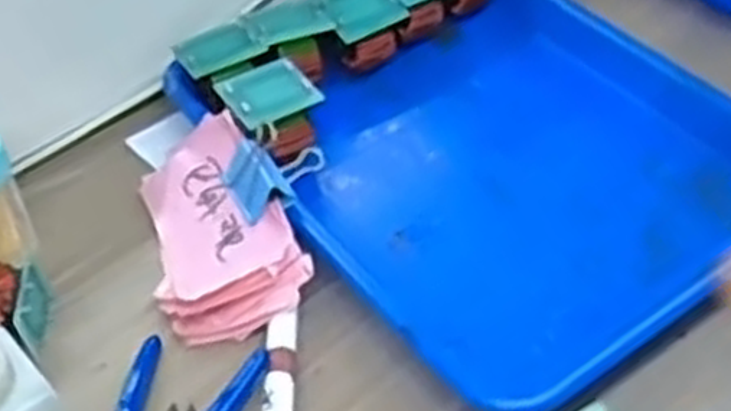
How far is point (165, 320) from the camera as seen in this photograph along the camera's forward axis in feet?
1.750

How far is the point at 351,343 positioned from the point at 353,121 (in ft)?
0.570

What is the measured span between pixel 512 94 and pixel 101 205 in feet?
0.851

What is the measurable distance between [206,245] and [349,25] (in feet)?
0.569

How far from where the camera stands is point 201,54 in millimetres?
622

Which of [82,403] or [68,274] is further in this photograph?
[68,274]

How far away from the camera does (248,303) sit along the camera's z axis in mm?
524

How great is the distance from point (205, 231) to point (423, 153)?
13.9 centimetres

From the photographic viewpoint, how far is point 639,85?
642 millimetres

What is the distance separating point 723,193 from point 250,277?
259 mm

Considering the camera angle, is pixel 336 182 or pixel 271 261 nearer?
pixel 271 261

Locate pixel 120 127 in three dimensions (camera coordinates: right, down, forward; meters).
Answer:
(-0.152, -0.049, 0.667)

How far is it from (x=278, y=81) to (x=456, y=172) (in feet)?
0.373

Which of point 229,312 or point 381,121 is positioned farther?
point 381,121

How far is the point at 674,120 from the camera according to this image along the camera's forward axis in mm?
619

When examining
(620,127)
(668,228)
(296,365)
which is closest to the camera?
(296,365)

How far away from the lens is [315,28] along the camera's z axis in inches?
25.08

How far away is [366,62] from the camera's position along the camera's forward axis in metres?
0.671

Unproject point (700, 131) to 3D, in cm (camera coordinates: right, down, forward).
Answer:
(19.4, -4.3, 60.5)

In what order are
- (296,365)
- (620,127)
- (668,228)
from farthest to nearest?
1. (620,127)
2. (668,228)
3. (296,365)

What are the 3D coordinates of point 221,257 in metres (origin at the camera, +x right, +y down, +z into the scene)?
(-0.073, 0.026, 0.545)

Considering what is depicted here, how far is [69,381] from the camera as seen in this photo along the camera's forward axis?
53.0cm

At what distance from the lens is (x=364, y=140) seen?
24.97 inches
